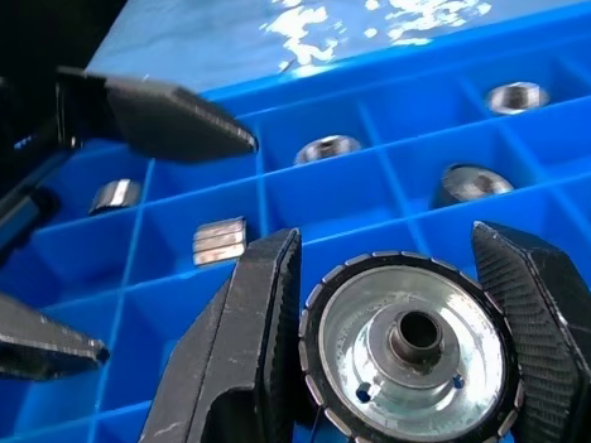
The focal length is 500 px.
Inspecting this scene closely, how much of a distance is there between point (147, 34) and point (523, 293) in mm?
550

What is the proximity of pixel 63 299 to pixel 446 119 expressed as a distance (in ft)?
0.68

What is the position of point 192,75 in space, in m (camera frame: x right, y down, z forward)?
(-0.089, -0.127, 0.434)

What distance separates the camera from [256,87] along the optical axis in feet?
0.80

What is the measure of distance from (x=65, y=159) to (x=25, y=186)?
0.050ft

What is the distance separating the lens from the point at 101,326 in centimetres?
19.3

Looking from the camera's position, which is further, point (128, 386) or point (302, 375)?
point (128, 386)

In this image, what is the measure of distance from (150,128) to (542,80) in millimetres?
203

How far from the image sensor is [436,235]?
0.19 m

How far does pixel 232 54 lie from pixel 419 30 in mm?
167

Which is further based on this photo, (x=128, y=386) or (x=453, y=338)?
(x=128, y=386)

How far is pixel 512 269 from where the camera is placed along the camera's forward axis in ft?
0.26

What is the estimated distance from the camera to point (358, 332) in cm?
8.0

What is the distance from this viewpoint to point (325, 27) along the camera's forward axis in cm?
45.1

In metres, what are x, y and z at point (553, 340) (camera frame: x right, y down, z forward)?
(0.034, 0.016, 0.064)

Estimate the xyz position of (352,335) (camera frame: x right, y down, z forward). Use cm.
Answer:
(0.9, 1.8, 7.9)

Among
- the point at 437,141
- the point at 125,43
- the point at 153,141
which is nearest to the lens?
the point at 153,141

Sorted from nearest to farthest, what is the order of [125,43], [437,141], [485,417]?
[485,417]
[437,141]
[125,43]

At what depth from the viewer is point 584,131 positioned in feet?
0.71

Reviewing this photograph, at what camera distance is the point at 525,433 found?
73 mm

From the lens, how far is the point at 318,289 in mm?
84

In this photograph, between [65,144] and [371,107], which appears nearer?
[65,144]
